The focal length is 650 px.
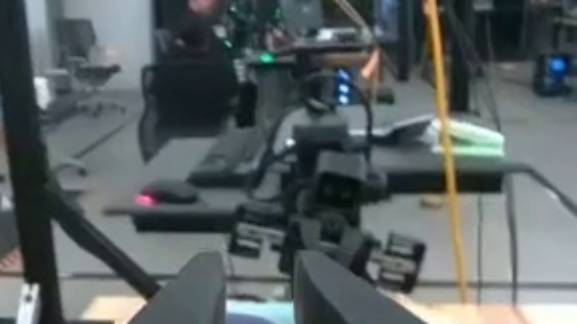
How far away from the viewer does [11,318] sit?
0.874m

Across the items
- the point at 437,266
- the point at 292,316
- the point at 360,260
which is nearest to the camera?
the point at 292,316

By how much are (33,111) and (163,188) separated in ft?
1.794

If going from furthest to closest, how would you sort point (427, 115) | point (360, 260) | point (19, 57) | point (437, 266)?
point (437, 266), point (427, 115), point (19, 57), point (360, 260)

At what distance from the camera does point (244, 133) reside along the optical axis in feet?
5.772

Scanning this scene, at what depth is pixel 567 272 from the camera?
127.38 inches

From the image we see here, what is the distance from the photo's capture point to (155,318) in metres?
0.078

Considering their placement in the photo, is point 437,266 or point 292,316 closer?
point 292,316

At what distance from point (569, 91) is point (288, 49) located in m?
3.694

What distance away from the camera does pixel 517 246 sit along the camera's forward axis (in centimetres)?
354.0

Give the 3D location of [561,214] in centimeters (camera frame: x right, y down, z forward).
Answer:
(157.1, 30.6, 402.5)

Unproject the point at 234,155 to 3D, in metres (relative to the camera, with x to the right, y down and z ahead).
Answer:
(-0.127, -0.013, 1.485)

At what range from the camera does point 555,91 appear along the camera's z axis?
6550 mm

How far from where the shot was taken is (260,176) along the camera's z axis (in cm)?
138.3

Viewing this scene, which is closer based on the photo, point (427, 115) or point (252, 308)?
point (252, 308)

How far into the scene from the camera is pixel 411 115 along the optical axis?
4.633 feet

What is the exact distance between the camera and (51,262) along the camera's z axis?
0.791m

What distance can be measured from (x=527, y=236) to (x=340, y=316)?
12.631 feet

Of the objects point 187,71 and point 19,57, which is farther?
point 187,71

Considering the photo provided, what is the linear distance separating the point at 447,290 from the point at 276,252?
246.0cm

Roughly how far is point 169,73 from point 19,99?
264.7 cm

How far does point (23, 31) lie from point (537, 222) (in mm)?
3651

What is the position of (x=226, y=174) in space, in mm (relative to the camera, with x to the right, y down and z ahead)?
(-133, 25, 1353)
